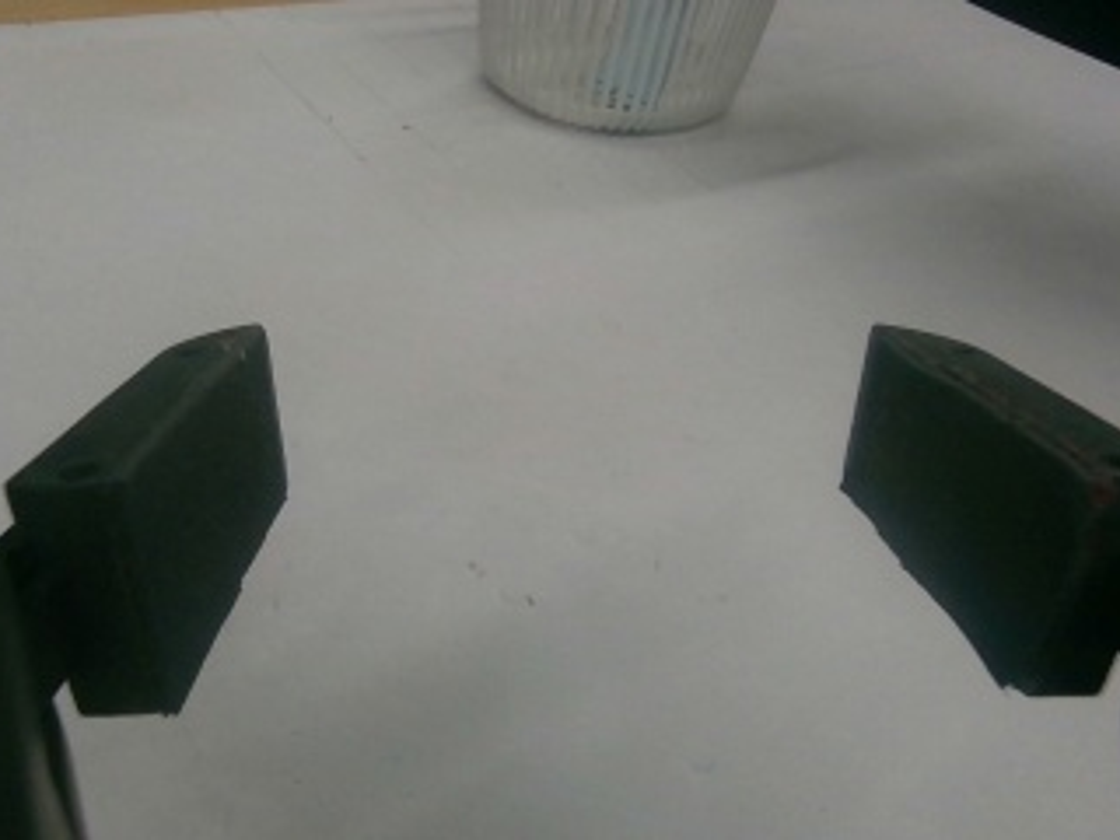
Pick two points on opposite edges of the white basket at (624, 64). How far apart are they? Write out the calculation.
Real size ≈ 11.6 cm
Edges: (484, 66), (747, 66)
Apparent size = 747 - 484 = 263 px
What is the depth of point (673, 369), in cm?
22.8
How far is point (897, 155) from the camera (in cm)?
36.5
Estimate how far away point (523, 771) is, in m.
0.141
